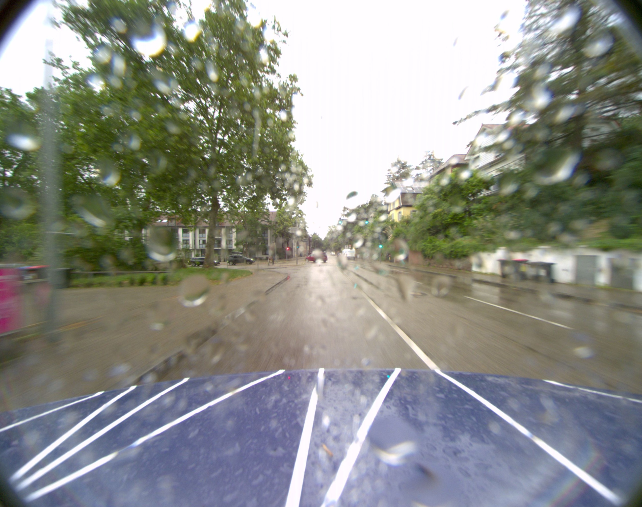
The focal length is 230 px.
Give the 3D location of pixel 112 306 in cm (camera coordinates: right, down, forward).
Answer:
(-637, 153, 686)

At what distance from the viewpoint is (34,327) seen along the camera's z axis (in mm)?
3885

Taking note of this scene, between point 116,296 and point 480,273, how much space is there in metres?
19.3

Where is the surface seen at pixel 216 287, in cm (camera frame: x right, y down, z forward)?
(-491, 145, 1041)

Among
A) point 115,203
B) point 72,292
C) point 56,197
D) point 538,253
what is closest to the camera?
point 72,292

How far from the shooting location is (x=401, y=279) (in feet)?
42.7

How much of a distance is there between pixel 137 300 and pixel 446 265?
19960 millimetres

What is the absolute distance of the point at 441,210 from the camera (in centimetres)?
2206

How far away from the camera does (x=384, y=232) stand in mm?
40810

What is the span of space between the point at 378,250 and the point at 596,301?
107 feet

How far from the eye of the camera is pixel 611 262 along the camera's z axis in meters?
8.39

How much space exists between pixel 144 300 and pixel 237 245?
46.1 m

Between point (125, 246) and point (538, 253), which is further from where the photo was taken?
point (125, 246)

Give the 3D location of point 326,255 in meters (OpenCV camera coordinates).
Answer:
(0.73, -0.07, 36.47)

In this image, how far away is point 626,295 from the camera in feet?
25.8

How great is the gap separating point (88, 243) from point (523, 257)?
2379 centimetres

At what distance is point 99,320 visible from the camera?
17.3 ft

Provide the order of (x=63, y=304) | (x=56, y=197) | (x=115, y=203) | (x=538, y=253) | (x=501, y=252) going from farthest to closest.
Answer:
(x=115, y=203) > (x=56, y=197) > (x=501, y=252) > (x=538, y=253) > (x=63, y=304)

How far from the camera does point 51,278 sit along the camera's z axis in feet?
12.1

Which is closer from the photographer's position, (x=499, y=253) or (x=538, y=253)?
(x=538, y=253)

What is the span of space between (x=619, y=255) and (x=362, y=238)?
43810mm

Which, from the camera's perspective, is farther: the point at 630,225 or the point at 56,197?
the point at 56,197

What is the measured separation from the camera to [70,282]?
34.1 feet
